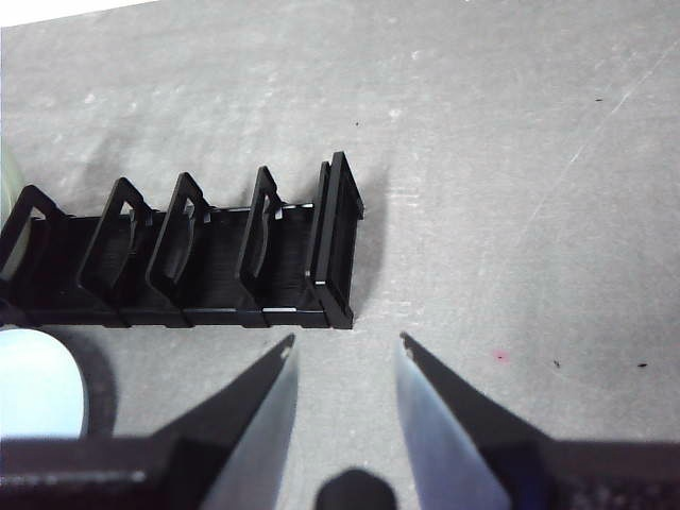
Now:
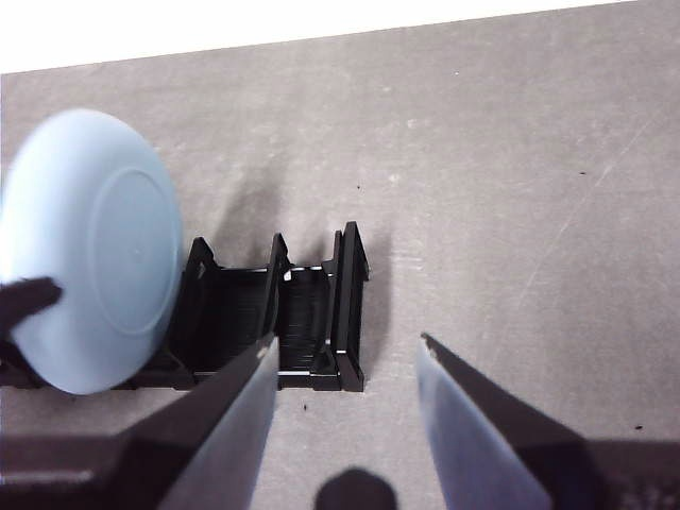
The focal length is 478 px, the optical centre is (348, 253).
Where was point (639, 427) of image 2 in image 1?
[643, 365]
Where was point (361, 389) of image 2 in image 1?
[350, 326]
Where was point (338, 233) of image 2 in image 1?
[325, 163]
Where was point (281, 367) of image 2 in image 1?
[268, 303]
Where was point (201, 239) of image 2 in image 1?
[187, 175]
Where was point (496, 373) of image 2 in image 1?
[491, 310]
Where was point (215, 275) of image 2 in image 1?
[205, 215]
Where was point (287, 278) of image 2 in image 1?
[278, 217]
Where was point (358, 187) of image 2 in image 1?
[357, 124]
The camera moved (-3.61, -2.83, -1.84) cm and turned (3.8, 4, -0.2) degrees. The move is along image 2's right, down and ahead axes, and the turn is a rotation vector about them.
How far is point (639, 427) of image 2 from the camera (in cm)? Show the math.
Same point in image 1: (643, 365)
Lens distortion: small
Without the rotation = (643, 365) rotated by (-3.8, -4, 0.2) degrees = (603, 395)
Shift in x = 603 - 639 = -36 px
Pixels from centre = 603 - 348 = 255 px
Depth = (focal length * move right - pixels from centre * move ahead) / shift = (478 * (-3.61) - 255 * (-1.84)) / (-36) = (-1725.58 - (-469.2)) / (-36) = -1256.38 / (-36) = 34.9 cm
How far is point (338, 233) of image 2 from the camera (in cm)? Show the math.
Same point in image 1: (325, 163)
Lens distortion: small
Without the rotation = (325, 163) rotated by (-3.8, -4, 0.2) degrees = (292, 195)
Shift in x = 292 - 338 = -46 px
Pixels from centre = 292 - 348 = -56 px
Depth = (focal length * move right - pixels from centre * move ahead) / shift = (478 * (-3.61) - (-56) * (-1.84)) / (-46) = (-1725.58 - 103.04) / (-46) = -1828.62 / (-46) = 39.8 cm
